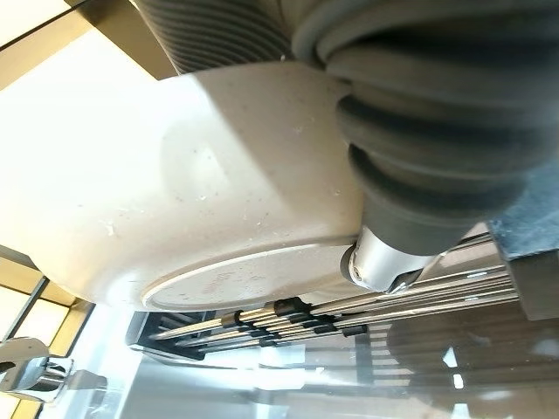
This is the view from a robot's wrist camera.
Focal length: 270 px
What's the camera's distance to point x=259, y=243? [cm] Number only. -> 9.5
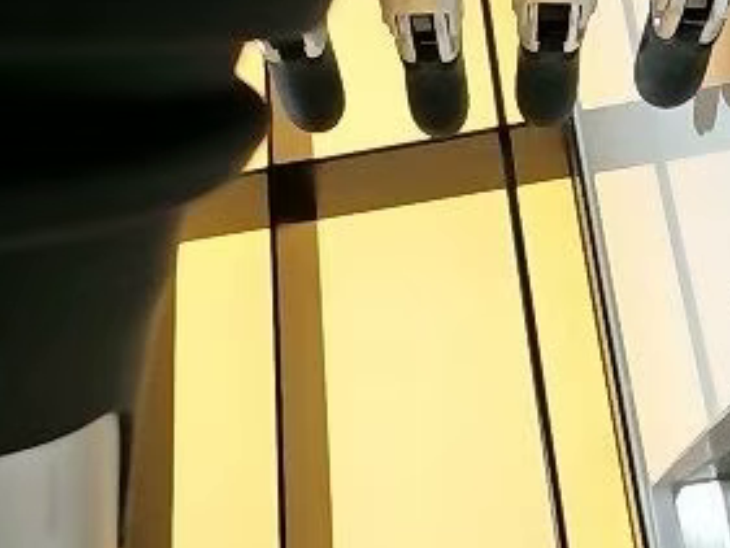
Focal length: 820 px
What's the camera's distance to point x=32, y=520? [cm] Number only. -> 6.9
